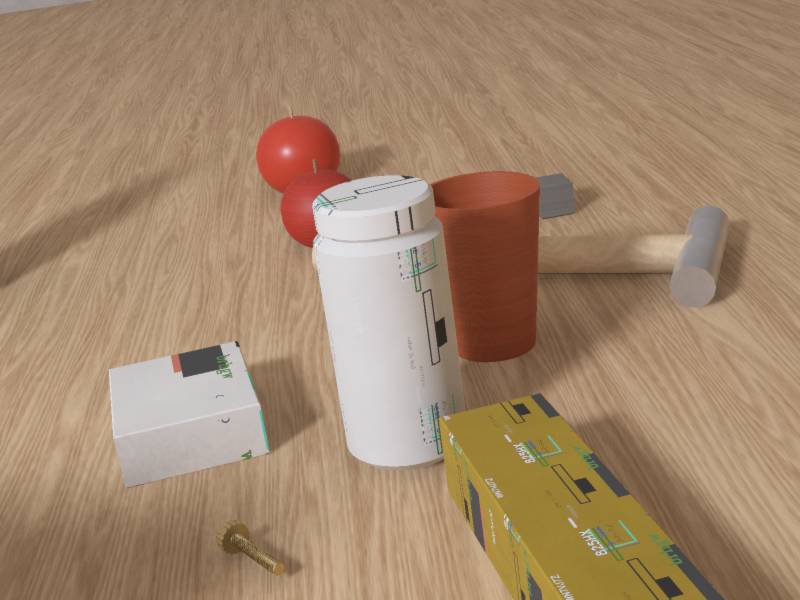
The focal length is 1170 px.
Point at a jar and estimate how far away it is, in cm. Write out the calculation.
Pixel: (388, 318)
Edge pixels: (369, 177), (411, 469)
Size in the image = √((411 - 369)² + (469 - 177)²) = 295 px
Physical size ≈ 14.0 cm
Depth = focal length × physical size / size in the image = 1170 × 14.0 / 295 = 55.5 cm
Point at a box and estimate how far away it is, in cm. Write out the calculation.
Pixel: (185, 414)
Edge pixels: (113, 430), (256, 395)
Size in the image = √((256 - 113)² + (430 - 395)²) = 147 px
Physical size ≈ 7.2 cm
Depth = focal length × physical size / size in the image = 1170 × 7.2 / 147 = 57.3 cm
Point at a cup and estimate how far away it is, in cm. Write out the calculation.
Pixel: (491, 260)
Edge pixels: (483, 172), (512, 358)
Size in the image = √((512 - 483)² + (358 - 172)²) = 188 px
Physical size ≈ 11.0 cm
Depth = focal length × physical size / size in the image = 1170 × 11.0 / 188 = 68.5 cm
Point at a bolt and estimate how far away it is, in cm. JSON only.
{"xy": [240, 542], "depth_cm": 50.8}
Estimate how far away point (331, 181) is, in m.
0.86
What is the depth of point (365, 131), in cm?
121.1
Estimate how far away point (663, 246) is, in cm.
73.6
